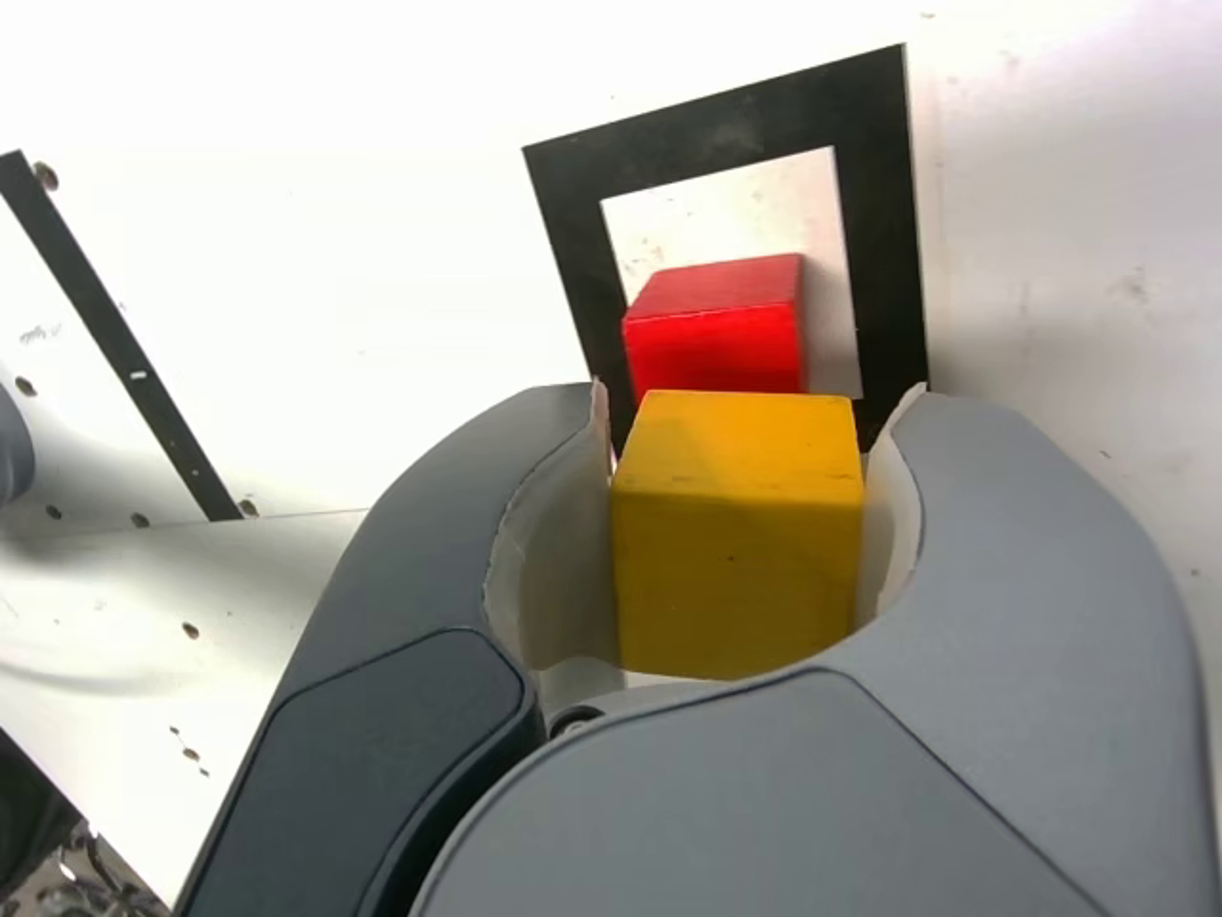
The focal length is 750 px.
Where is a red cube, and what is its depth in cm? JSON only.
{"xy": [707, 325], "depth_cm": 17.3}
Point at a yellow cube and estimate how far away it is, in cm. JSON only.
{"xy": [736, 488], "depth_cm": 11.7}
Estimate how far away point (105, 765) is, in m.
0.47
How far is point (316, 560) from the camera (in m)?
0.31
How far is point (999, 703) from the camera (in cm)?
5.9
